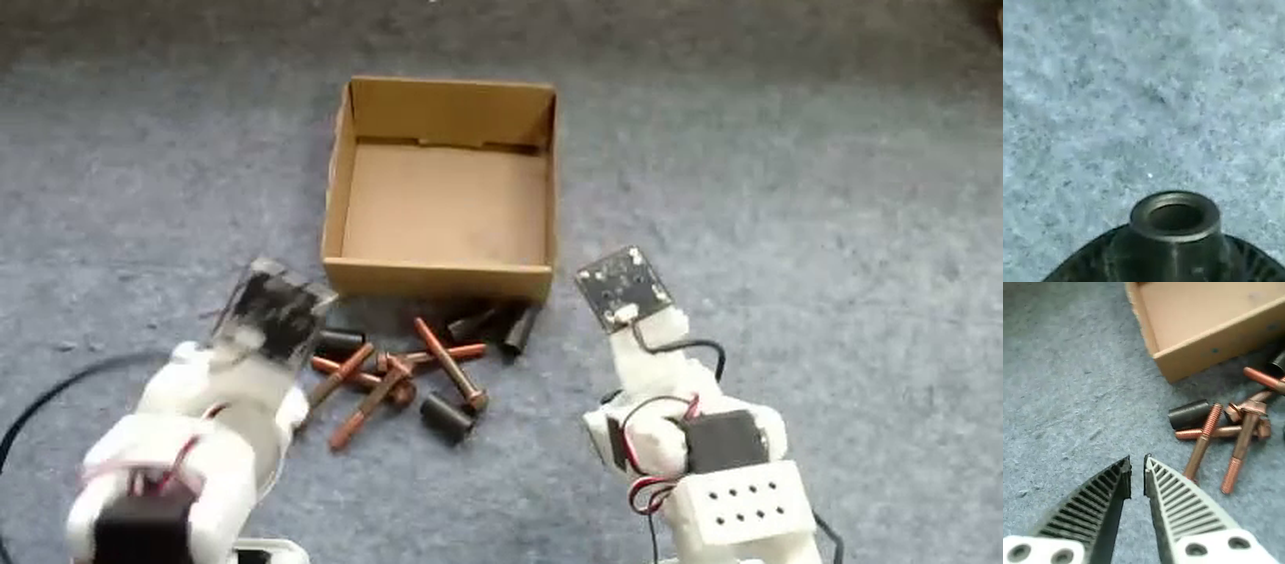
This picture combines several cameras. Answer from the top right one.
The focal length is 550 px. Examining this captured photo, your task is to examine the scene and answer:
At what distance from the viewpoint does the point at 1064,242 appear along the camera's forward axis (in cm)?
16.4

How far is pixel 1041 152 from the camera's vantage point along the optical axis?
16.3cm

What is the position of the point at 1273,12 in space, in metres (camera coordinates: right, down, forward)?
(0.038, -0.038, 0.159)

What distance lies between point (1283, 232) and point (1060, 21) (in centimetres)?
9.0

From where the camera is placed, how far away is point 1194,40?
0.160 meters

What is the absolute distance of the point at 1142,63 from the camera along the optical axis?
161 millimetres

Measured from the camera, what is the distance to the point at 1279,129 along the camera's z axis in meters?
0.160

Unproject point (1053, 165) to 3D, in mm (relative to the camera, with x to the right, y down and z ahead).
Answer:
(-26, 7, 163)

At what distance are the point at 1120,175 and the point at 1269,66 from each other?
55 mm

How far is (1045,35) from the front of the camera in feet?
0.530

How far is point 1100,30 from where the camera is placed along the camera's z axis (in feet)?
0.527

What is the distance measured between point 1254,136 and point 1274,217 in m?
0.025

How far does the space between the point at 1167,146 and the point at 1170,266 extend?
0.057 metres

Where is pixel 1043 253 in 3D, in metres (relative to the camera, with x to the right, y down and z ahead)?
(-0.029, 0.033, 0.164)

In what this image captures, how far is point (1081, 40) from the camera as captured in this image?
16.1 cm

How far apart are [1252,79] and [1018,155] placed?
7.2 centimetres

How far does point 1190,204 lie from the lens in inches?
4.74

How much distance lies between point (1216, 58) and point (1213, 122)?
1.9cm
